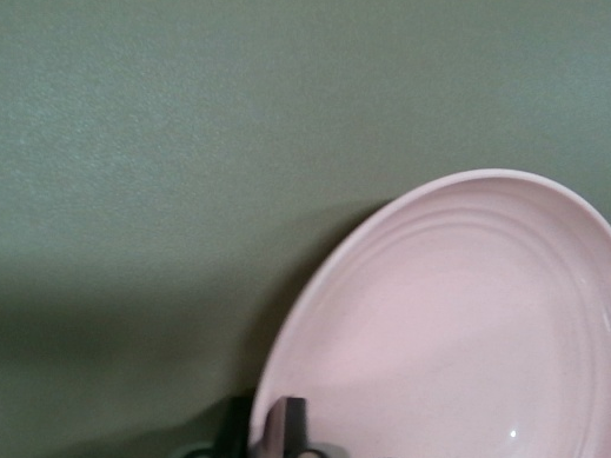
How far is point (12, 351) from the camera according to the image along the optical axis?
0.130m

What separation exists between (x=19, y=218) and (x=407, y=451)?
0.530 feet

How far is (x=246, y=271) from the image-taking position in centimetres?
15.8

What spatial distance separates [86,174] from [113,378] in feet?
0.211

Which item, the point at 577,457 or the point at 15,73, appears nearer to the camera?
the point at 15,73

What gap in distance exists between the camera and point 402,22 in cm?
18.5

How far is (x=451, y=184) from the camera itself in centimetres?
17.0

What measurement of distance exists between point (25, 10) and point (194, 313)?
103 mm

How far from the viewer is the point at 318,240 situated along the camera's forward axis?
169 millimetres

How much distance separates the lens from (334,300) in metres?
0.163

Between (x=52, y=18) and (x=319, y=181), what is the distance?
98mm

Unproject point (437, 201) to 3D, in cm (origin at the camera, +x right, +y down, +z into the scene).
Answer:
(4.9, -1.0, 17.3)

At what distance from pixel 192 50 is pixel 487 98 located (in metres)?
0.128

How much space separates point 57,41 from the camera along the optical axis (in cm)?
13.5

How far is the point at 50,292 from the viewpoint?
0.439ft

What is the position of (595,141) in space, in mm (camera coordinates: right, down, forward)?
(145, -43, 232)

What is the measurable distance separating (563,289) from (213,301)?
15.5 centimetres

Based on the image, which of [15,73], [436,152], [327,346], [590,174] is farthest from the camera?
[590,174]

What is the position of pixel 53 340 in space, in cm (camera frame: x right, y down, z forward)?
(-7.6, 3.4, 13.4)

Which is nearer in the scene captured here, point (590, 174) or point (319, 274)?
point (319, 274)

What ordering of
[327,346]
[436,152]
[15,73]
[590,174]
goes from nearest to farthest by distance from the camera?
[15,73] < [327,346] < [436,152] < [590,174]

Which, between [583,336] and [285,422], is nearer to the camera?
[285,422]

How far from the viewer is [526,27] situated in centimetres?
21.2
